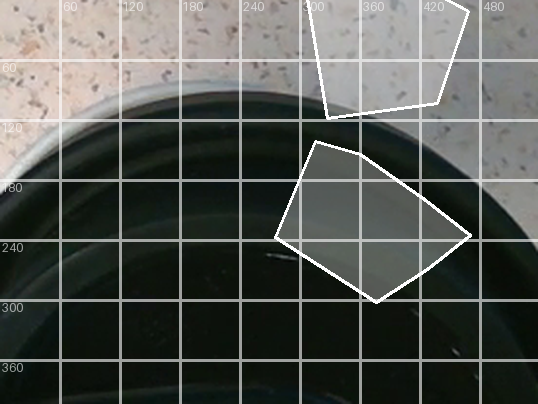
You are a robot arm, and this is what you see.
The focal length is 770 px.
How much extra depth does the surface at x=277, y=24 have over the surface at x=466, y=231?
~14.7 cm
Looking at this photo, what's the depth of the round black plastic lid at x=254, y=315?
~8.0 cm
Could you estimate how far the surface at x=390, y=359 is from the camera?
~8.1 cm
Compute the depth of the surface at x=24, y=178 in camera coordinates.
~9.0 cm
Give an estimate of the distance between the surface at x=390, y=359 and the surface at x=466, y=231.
~2.0 cm
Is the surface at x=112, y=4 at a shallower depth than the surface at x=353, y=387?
Nope
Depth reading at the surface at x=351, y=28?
~23.9 cm
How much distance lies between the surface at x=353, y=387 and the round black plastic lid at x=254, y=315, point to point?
~1.3 cm
